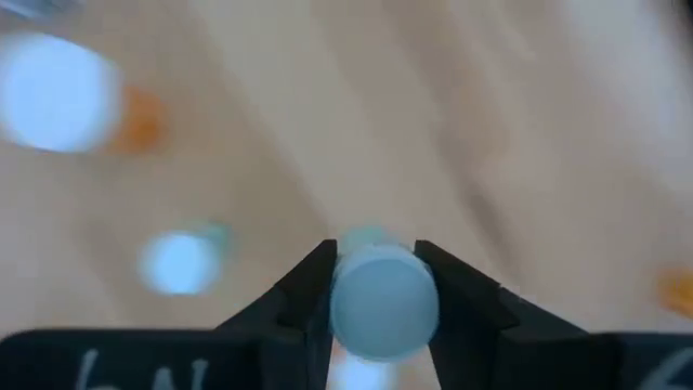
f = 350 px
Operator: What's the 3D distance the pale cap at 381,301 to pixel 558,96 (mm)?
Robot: 291 mm
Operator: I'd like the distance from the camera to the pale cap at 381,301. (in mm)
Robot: 82 mm
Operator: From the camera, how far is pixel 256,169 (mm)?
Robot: 215 mm
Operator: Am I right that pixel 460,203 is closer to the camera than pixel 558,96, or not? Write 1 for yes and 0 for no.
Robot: 1
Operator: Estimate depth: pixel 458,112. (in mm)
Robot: 279 mm
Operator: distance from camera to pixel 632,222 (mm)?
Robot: 310 mm
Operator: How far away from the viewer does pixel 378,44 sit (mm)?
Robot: 225 mm
